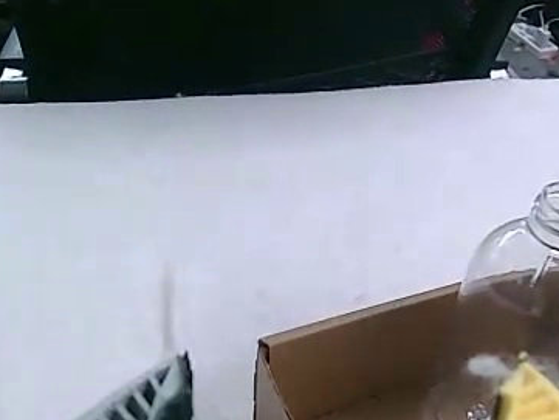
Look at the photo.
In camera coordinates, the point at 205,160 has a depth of 37 centimetres.
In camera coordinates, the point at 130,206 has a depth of 34 centimetres.
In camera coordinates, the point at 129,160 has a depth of 36 centimetres.
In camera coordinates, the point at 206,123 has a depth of 39 centimetres.
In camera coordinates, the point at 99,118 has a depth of 39 centimetres.
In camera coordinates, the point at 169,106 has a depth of 40 centimetres.
